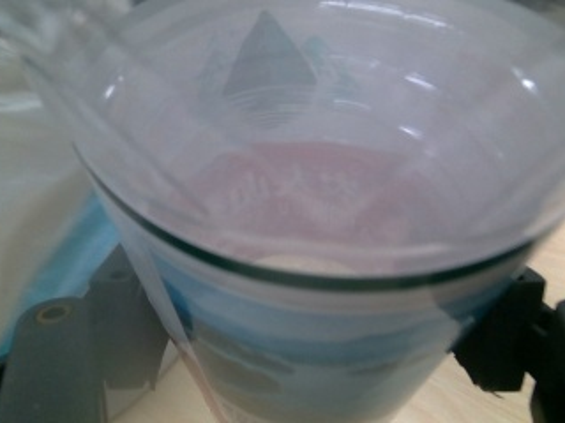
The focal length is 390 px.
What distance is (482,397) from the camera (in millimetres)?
237

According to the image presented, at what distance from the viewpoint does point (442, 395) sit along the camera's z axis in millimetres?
243

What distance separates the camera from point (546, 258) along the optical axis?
305 millimetres

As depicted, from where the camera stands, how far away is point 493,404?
0.767 feet
